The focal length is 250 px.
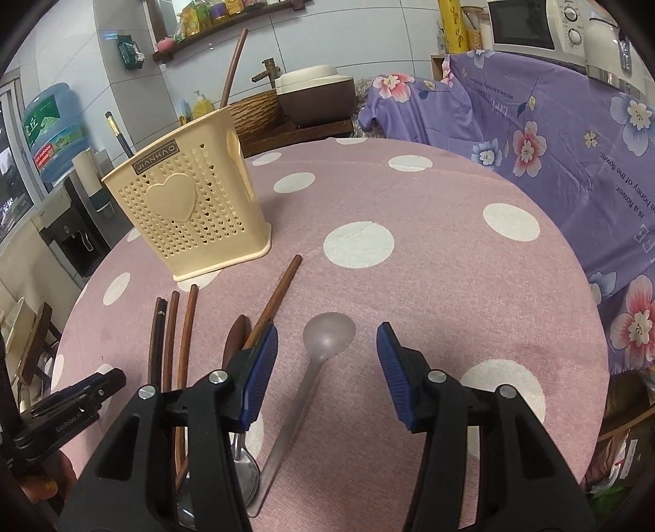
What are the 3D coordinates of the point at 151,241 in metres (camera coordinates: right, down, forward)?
(-0.195, -0.026, 0.230)

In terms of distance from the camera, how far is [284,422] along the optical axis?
0.447ft

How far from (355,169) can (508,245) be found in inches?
10.01

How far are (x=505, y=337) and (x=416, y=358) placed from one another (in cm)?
10.7

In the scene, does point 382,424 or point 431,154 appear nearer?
point 382,424

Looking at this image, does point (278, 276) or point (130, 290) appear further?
point (130, 290)

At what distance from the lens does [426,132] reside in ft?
2.004

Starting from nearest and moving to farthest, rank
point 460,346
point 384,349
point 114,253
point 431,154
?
point 384,349 → point 460,346 → point 431,154 → point 114,253

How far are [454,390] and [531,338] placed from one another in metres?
0.124

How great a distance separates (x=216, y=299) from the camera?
0.233 metres

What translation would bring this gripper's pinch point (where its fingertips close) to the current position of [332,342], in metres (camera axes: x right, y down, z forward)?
(0.003, 0.019, 0.043)

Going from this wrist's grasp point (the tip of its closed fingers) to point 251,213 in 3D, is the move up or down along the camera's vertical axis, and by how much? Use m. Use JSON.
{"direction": "up", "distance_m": 0.089}

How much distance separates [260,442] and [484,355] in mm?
157

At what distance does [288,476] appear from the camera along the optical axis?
0.358 feet

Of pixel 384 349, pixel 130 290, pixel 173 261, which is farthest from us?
pixel 130 290

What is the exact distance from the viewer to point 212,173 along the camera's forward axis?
197mm

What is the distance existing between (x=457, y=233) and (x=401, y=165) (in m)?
0.181

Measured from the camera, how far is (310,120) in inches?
25.99

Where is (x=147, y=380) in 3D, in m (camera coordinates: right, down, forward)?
(-0.168, 0.108, 0.173)

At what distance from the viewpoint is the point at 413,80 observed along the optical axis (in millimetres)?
569

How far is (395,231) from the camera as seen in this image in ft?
0.809

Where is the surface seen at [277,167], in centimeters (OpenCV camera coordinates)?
(-9.7, -19.2, 46.3)

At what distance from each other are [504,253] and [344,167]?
283 mm

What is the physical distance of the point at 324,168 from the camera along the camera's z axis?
40.2 centimetres

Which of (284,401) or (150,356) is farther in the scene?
(150,356)

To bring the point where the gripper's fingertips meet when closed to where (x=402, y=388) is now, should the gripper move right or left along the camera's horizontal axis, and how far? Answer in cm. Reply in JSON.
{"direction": "right", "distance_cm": 2.5}

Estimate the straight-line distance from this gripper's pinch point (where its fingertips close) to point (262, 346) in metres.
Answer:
0.043
